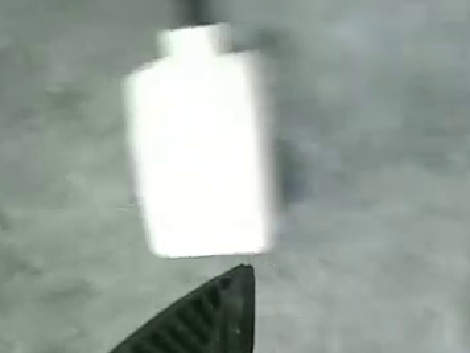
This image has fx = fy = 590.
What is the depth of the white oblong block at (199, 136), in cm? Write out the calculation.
True size ≈ 5.6 cm
Edge pixels: (193, 27), (207, 255)
Apparent size = √((207 - 193)² + (255 - 27)²) = 228 px
Depth = focal length × true size / apparent size = 590 × 5.6 / 228 = 14.5 cm
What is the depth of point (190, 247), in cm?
15.1
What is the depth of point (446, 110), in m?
0.156
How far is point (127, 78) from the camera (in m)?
0.154
